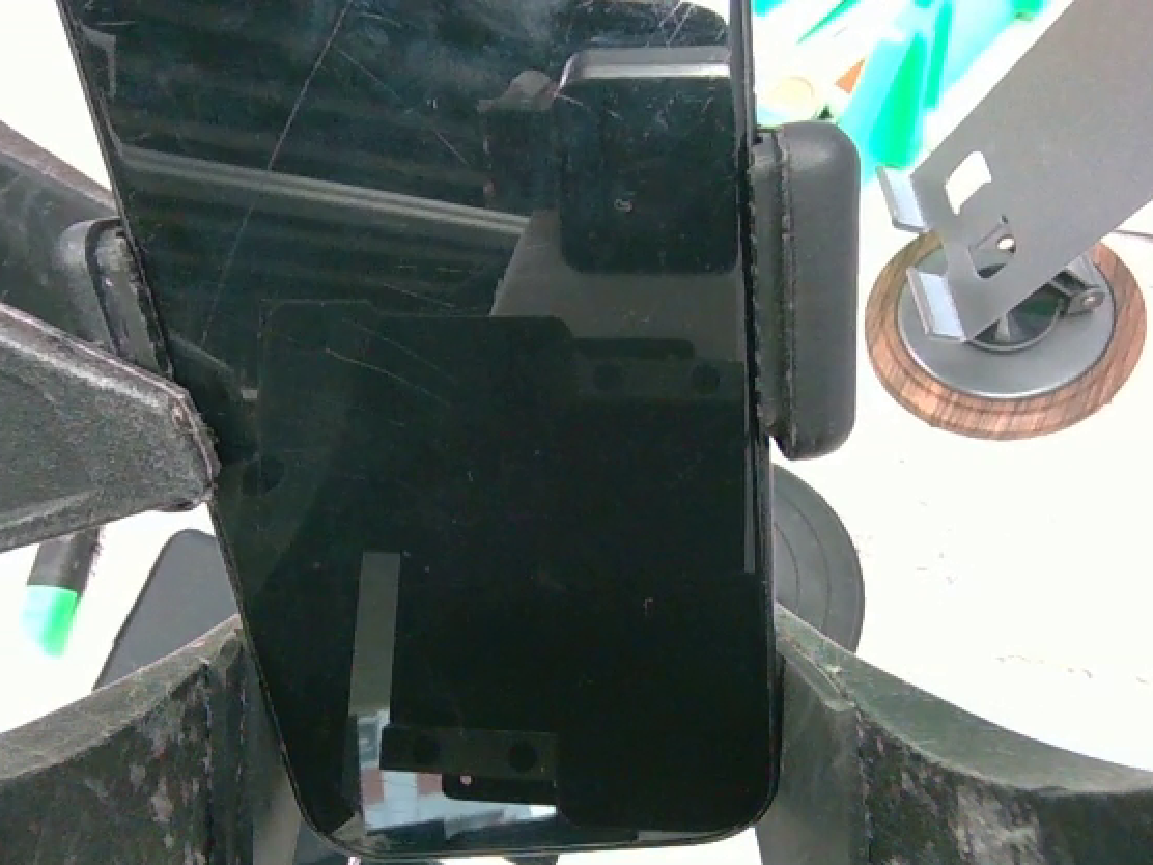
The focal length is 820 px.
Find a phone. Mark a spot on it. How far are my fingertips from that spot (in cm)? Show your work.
Where the fingertips would meet: pixel (523, 610), depth ≈ 14.9 cm
Phone: pixel (440, 237), depth ≈ 8.9 cm
Forward = object depth − fingertip depth = 8.9 − 14.9 = -6.0 cm
Right of the fingertips ≈ -0.7 cm
Down from the fingertips ≈ -4.9 cm
Total distance = √(forward² + right² + down²) = √((-6.0)² + (-0.7)² + (-4.9)²) = 7.8 cm
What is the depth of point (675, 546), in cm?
10.0
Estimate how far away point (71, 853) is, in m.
0.069
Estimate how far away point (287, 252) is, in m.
0.090
